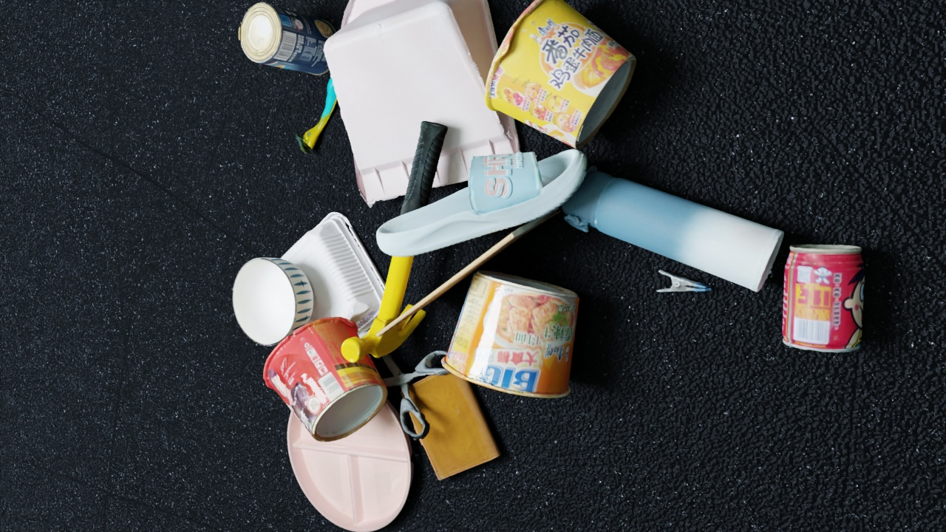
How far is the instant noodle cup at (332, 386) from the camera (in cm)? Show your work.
Opposite edges: (294, 331), (365, 424)
Real size parallel to the image plane ≈ 15.1 cm
Size in the image = √((365 - 294)² + (424 - 331)²) = 117 px
Focal length ≈ 680 px
Distance from the camera = focal length · real size / size in the image = 680 · 15.1 / 117 = 87.8 cm
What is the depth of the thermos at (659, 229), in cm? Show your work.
Opposite edges: (573, 194), (773, 264)
Real size parallel to the image plane ≈ 21.9 cm
Size in the image = √((773 - 573)² + (264 - 194)²) = 212 px
Distance from the camera = focal length · real size / size in the image = 680 · 21.9 / 212 = 70.2 cm
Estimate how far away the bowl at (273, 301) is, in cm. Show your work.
Opposite edges: (269, 257), (269, 346)
Real size parallel to the image plane ≈ 11.9 cm
Size in the image = 346 - 257 = 89 px
Distance from the camera = focal length · real size / size in the image = 680 · 11.9 / 89 = 90.9 cm
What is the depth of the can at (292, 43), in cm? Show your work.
Opposite edges: (239, 27), (323, 47)
Real size parallel to the image plane ≈ 11.6 cm
Size in the image = √((323 - 239)² + (47 - 27)²) = 86 px
Distance from the camera = focal length · real size / size in the image = 680 · 11.6 / 86 = 91.7 cm
